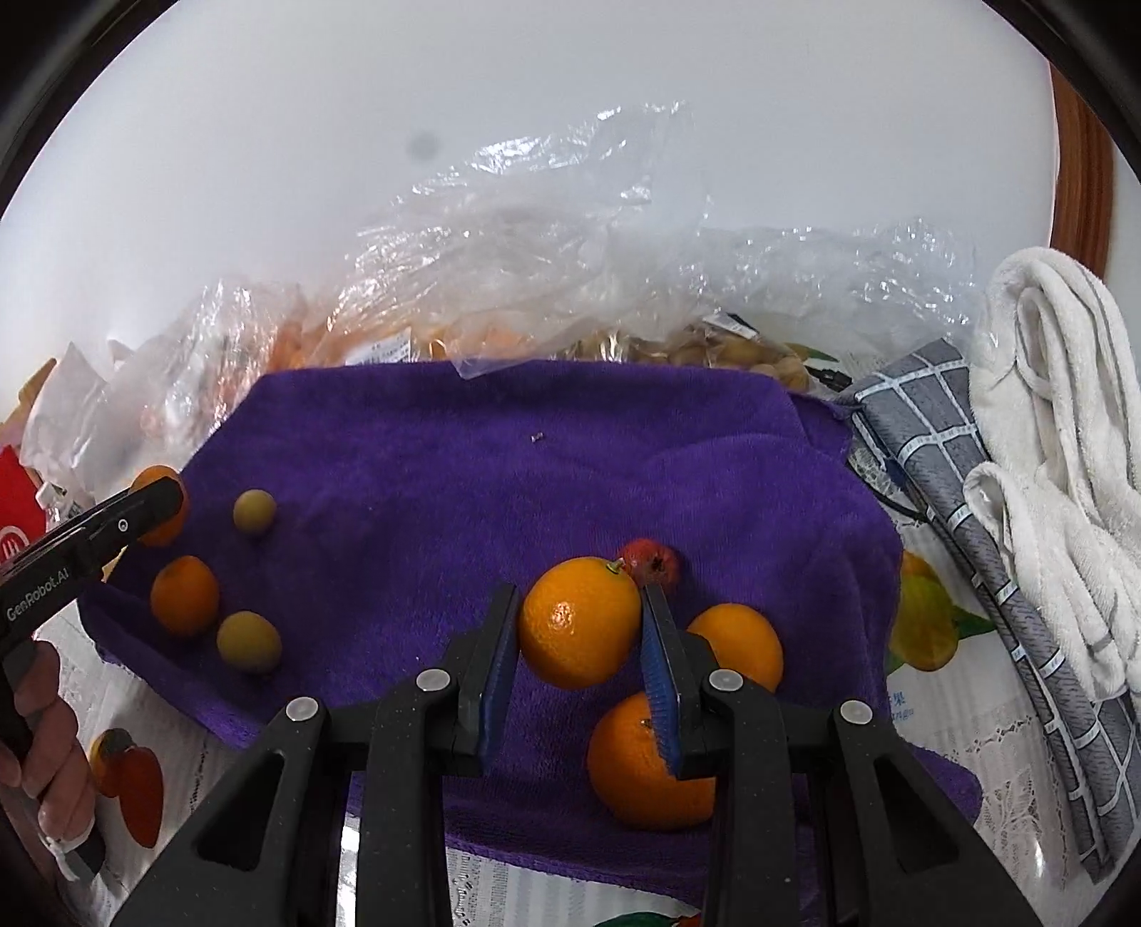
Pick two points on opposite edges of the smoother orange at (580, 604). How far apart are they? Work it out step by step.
Real span: about 3.4 cm
Edge pixels: (580, 557), (580, 689)
Span in the image = 689 - 557 = 132 px
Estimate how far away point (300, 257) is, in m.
0.29
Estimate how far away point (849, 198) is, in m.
0.22
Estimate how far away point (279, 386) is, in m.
0.24
